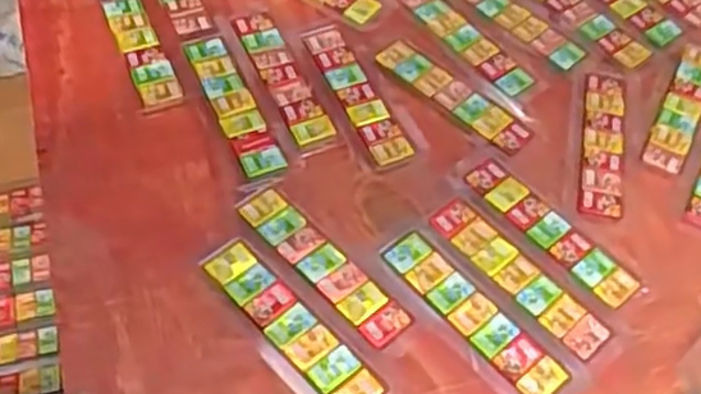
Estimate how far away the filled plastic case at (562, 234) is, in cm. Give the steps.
Endpoints: (473, 167), (629, 298)
Physical size ≈ 12.1 cm
Apparent size = √((629 - 473)² + (298 - 167)²) = 204 px
Focal length ≈ 800 px
Distance from the camera = focal length × physical size / apparent size = 800 × 12.1 / 204 = 47.5 cm
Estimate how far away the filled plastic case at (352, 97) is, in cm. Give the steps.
Endpoints: (313, 30), (400, 164)
Physical size ≈ 10.4 cm
Apparent size = √((400 - 313)² + (164 - 30)²) = 160 px
Distance from the camera = focal length × physical size / apparent size = 800 × 10.4 / 160 = 52.0 cm
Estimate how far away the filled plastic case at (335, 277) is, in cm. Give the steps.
Endpoints: (251, 194), (399, 338)
Physical size ≈ 11.5 cm
Apparent size = √((399 - 251)² + (338 - 194)²) = 206 px
Distance from the camera = focal length × physical size / apparent size = 800 × 11.5 / 206 = 44.7 cm
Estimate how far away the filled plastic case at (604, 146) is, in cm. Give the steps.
Endpoints: (603, 74), (600, 218)
Physical size ≈ 9.4 cm
Apparent size = √((603 - 600)² + (218 - 74)²) = 144 px
Distance from the camera = focal length × physical size / apparent size = 800 × 9.4 / 144 = 52.2 cm
